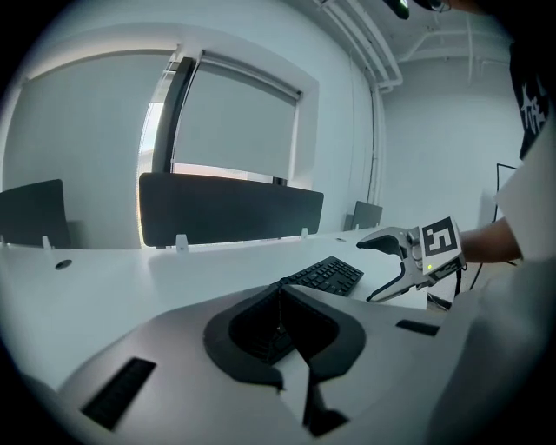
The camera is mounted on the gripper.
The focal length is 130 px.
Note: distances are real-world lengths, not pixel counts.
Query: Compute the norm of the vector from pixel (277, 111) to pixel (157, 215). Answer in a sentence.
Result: They're about 860 millimeters apart.
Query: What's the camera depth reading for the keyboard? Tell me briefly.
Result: Roughly 323 millimeters.
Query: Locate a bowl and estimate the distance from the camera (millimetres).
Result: This image doesn't seem to have a bowl in it.
